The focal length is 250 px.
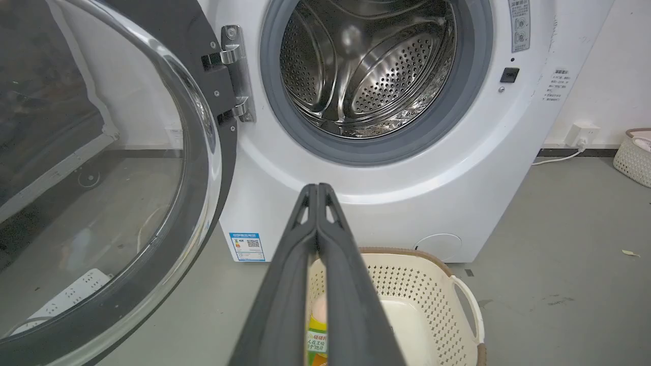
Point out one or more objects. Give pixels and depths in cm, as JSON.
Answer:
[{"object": "door", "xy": [101, 168], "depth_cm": 24.4}]

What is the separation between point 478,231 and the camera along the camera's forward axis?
548mm

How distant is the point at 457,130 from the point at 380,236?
273mm

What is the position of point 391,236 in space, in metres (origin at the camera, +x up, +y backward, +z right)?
(-0.132, -0.560, 0.157)

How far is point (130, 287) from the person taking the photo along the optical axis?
0.867 feet

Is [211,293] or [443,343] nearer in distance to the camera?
[443,343]

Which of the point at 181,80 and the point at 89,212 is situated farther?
the point at 89,212

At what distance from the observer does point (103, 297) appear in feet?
0.853

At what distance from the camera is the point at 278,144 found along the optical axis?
449 millimetres

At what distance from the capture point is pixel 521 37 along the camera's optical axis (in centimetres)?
33.3

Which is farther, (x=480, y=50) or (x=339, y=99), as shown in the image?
(x=339, y=99)

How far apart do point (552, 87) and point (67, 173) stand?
1.996 feet

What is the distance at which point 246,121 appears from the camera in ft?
1.374

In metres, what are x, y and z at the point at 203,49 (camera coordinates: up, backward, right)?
(0.153, -0.290, -0.140)

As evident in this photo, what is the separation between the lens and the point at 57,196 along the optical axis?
216 millimetres

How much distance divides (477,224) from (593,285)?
400 mm

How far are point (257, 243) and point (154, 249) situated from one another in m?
0.299

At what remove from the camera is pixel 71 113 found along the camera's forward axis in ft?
0.670
